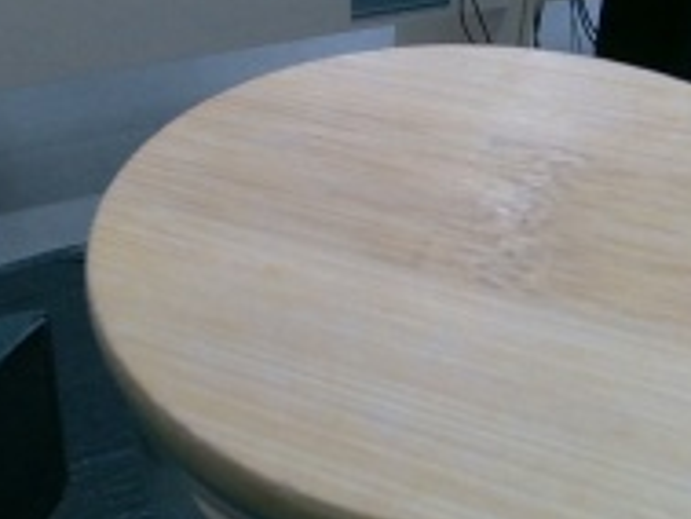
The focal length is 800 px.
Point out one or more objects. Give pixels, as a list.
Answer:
- round wooden lid [513, 308]

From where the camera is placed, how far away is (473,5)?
5.708 ft

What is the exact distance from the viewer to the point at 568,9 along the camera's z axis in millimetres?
1878

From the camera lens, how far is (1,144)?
6.283 feet

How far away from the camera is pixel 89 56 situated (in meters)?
1.50

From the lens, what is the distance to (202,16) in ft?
5.05

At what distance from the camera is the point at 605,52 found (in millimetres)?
1614
